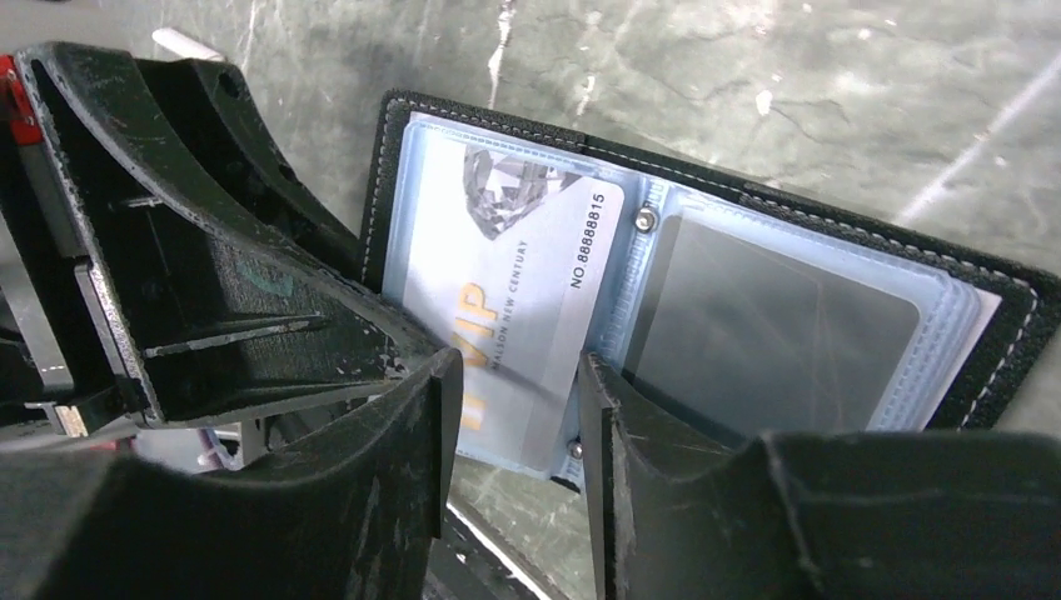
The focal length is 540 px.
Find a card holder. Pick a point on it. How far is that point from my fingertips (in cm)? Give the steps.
Where the fingertips would meet: at (519, 365), depth ≈ 14.9 cm
Card holder: at (786, 315), depth ≈ 11.3 cm
Ahead = object depth − fingertip depth = 11.3 − 14.9 = -3.6 cm
Right of the fingertips ≈ 5.7 cm
Down from the fingertips ≈ -1.5 cm
Total distance = √(ahead² + right² + down²) = √((-3.6)² + 5.7² + (-1.5)²) = 6.9 cm
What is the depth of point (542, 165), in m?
0.136
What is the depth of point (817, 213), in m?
0.109
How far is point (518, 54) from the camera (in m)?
0.160
